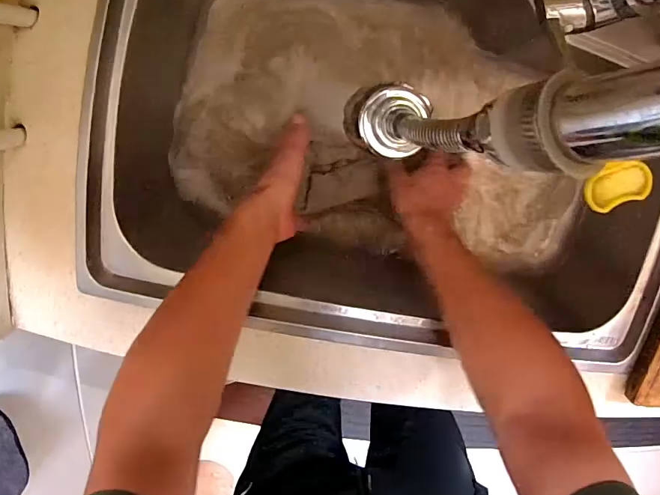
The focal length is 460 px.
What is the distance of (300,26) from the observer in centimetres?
54.4

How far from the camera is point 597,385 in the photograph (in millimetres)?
485

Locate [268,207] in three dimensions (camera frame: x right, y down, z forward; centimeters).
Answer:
(-6.1, -3.9, 44.8)

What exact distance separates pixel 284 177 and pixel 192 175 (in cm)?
20.0

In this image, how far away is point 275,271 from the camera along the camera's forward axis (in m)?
0.584

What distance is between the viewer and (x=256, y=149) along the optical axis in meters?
0.605

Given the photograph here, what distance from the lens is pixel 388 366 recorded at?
0.489 meters

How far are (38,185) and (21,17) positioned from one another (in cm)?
18.5

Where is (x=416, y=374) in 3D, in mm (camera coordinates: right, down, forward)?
(94, 140, 486)

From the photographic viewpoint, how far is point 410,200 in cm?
48.4

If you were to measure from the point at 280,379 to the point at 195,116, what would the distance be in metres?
0.353

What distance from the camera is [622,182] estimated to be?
0.123 metres

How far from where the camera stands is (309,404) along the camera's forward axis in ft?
2.280

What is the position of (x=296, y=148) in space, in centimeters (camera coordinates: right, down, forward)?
(-3.5, -10.1, 46.3)

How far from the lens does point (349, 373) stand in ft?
1.624

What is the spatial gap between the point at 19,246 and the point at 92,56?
23.2cm
